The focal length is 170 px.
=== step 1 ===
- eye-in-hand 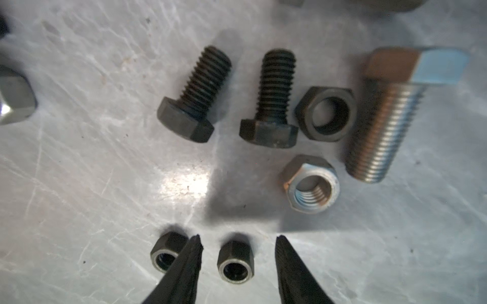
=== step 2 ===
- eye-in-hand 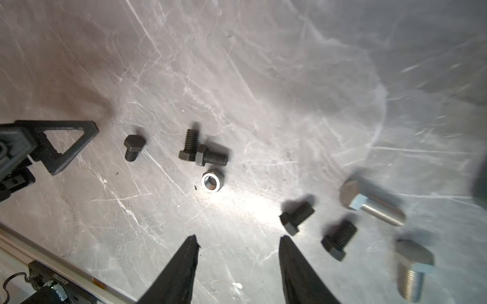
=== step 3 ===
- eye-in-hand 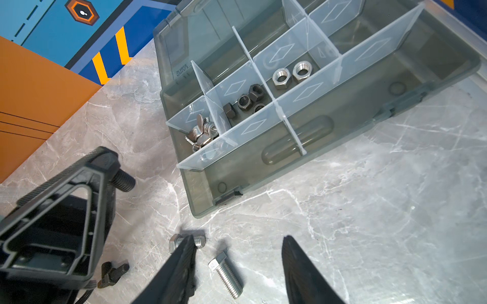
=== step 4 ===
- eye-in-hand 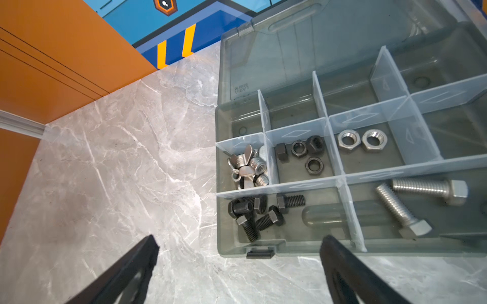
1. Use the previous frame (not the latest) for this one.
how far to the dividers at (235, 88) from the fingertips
192 millimeters
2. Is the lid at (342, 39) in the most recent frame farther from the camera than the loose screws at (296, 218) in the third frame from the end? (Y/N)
Y
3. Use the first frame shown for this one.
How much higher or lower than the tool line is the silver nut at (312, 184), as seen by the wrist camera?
31 millimeters up
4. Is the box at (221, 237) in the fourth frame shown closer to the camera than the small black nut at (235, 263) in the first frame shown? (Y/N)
N
